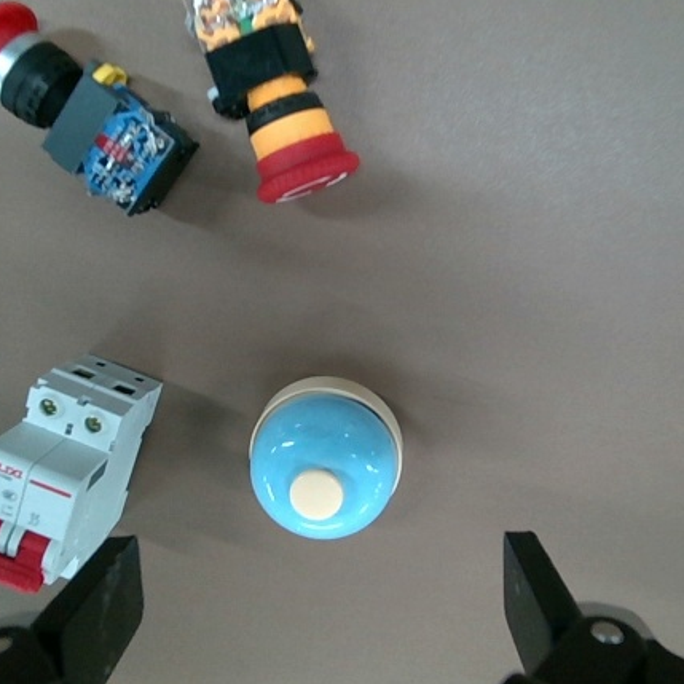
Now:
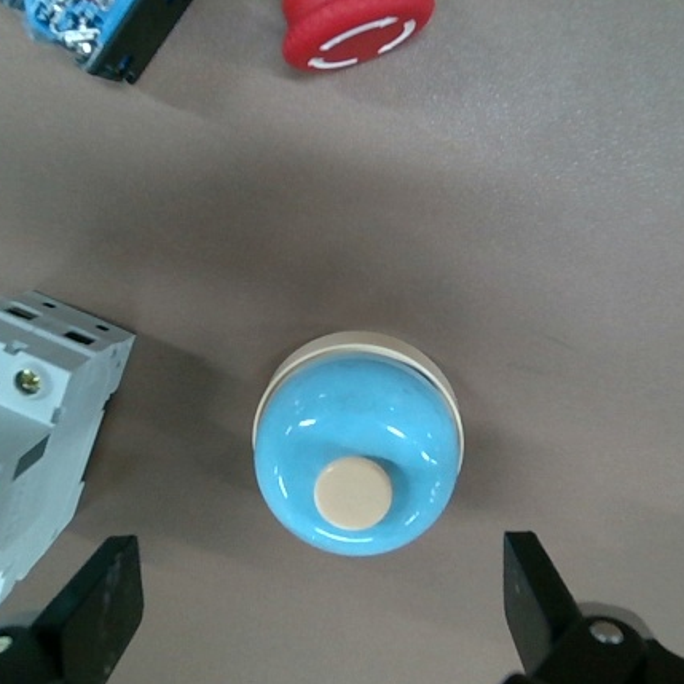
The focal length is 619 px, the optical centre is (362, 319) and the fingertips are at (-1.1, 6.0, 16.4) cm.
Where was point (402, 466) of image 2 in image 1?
[351, 474]
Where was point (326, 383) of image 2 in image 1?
[298, 417]
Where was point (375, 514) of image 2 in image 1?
[332, 508]
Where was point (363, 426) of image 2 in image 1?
[323, 447]
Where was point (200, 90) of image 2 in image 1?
[202, 211]
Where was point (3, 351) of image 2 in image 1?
[76, 404]
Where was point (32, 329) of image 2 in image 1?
[93, 385]
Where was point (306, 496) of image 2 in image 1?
[285, 497]
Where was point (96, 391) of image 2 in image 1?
[137, 426]
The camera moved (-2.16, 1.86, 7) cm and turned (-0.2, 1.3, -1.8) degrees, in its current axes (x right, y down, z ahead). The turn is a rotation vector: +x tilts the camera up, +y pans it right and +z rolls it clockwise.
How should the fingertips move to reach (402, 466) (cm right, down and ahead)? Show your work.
Same point in image 1: (351, 474)
Lens distortion: small
With the camera's turn undone = (351, 474) rotated by (0.2, -1.3, 1.8) degrees = (332, 471)
Parallax in x = 332 - 402 = -70 px
Pixels from centre = 332 - 362 = -30 px
Depth = (focal length × move right - pixels from centre × move ahead) / parallax = (619 × (-2.16) - (-30) × 7) / (-70) = (-1337.04 - (-210)) / (-70) = -1127.04 / (-70) = 16.1 cm
Right of the camera = (x - centre x) × depth / focal length = (402 - 362) × 16.1 / 619 = 1.0 cm
Down from the camera = (y - centre y) × depth / focal length = (466 - 319) × 16.1 / 619 = 3.8 cm
From the fingertips = (right, down, depth) - fingertips = (1.0, 3.8, 16.1) - (-1.1, 6.0, 16.4) = (2.1, -2.2, -0.3) cm
Would closing now pinch that exact spot? no
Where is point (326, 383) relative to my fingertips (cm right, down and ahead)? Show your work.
Same point in image 1: (298, 417)
Lens distortion: small
With the camera's turn undone = (298, 417) rotated by (0.2, -1.3, 1.8) degrees = (281, 413)
Parallax in x = 281 - 326 = -45 px
Pixels from centre = 281 - 362 = -81 px
Depth = (focal length × move right - pixels from centre × move ahead) / parallax = (619 × (-2.16) - (-81) × 7) / (-45) = (-1337.04 - (-567)) / (-45) = -770.04 / (-45) = 17.1 cm
Right of the camera = (x - centre x) × depth / focal length = (326 - 362) × 17.1 / 619 = -1.0 cm
Down from the camera = (y - centre y) × depth / focal length = (383 - 319) × 17.1 / 619 = 1.8 cm
From the fingertips = (right, down, depth) - fingertips = (-1.0, 1.8, 17.1) - (-1.1, 6.0, 16.4) = (0.1, -4.2, 0.7) cm
Would closing now pinch that exact spot? no
